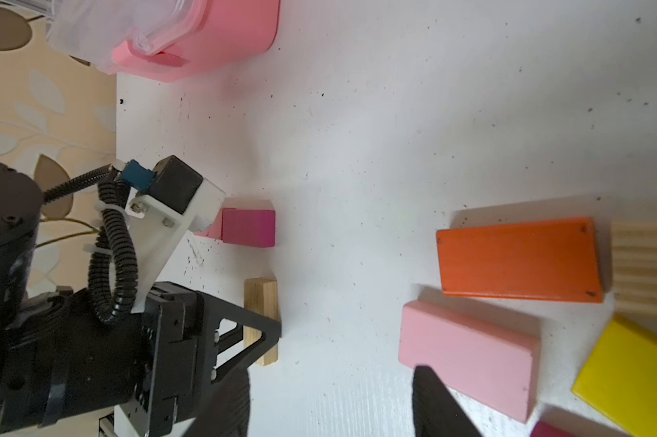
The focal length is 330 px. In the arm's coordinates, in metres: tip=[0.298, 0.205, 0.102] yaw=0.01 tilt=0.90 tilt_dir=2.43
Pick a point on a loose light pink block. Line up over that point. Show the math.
Loose light pink block: at (470, 359)
Going straight down, the gripper lands at: (447, 330)
Gap right in the picture ≈ 0.010 m
Gap up in the picture ≈ -0.010 m
Picture right, in the arm's axes = (cos(yaw), sin(yaw)) = (cos(0.01), sin(0.01)) = (1.000, 0.010)
Picture up, in the arm's axes = (-sin(yaw), cos(yaw)) = (-0.010, 1.000)
Move = gap right × picture right + gap up × picture up = 0.010 × (1.000, 0.010) + (-0.010) × (-0.010, 1.000) = (0.010, -0.010) m
Target = tip + move = (0.298, 0.205) + (0.010, -0.010) = (0.308, 0.195) m
Distance to move = √(0.010² + (-0.010)²) = 0.014 m
Lined up to begin with (within 0.02 m)? 0.014 < 0.02, so yes
